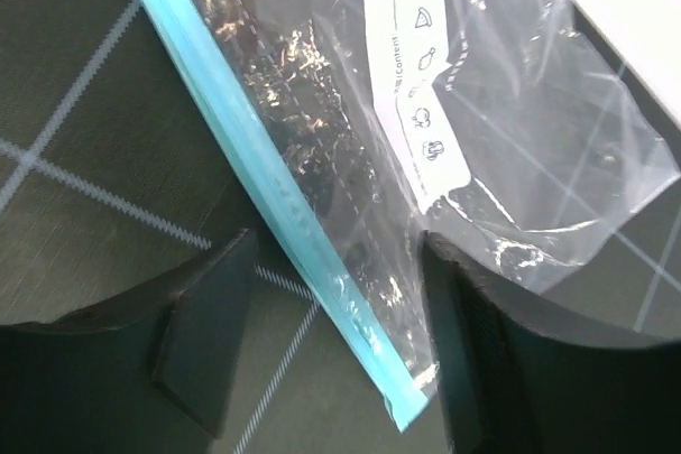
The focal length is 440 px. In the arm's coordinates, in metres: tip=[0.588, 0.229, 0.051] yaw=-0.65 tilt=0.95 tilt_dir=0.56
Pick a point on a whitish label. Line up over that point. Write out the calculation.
Whitish label: at (415, 62)
Spot straight below the gripper: (323, 234)
Error right in the image: about 0.046 m
Error up in the image: about 0.069 m
Image right, in the arm's axes = (cos(yaw), sin(yaw)) = (cos(-0.65), sin(-0.65)) = (0.796, -0.605)
Image up, in the arm's axes = (-sin(yaw), cos(yaw)) = (0.605, 0.796)
Move = error right * image right + error up * image up = 0.046 * (0.796, -0.605) + 0.069 * (0.605, 0.796) = (0.078, 0.027) m
Target = tip + move = (0.588, 0.229) + (0.078, 0.027) = (0.666, 0.256) m
Length of the move = sqrt(0.078^2 + 0.027^2) = 0.083 m
Lined up before the move (within 0.02 m)? 0.083 >= 0.02, so no
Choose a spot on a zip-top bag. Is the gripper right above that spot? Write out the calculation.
Zip-top bag: at (521, 141)
Spot straight below the gripper: (323, 234)
Error right in the image: about 0.111 m
Error up in the image: about 0.039 m
Image right, in the arm's axes = (cos(yaw), sin(yaw)) = (cos(-0.65), sin(-0.65)) = (0.796, -0.605)
Image up, in the arm's axes = (-sin(yaw), cos(yaw)) = (0.605, 0.796)
Move = error right * image right + error up * image up = 0.111 * (0.796, -0.605) + 0.039 * (0.605, 0.796) = (0.112, -0.036) m
Target = tip + move = (0.588, 0.229) + (0.112, -0.036) = (0.700, 0.193) m
Length of the move = sqrt(0.112^2 + (-0.036)^2) = 0.118 m
Lined up (within 0.02 m)? 0.118 >= 0.02, so no
